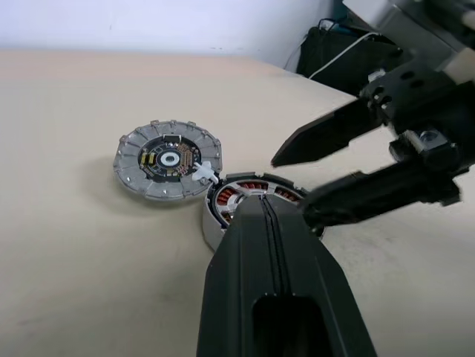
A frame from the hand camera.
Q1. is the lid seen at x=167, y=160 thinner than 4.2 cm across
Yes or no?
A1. No

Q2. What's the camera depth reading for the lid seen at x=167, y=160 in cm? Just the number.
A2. 24.3

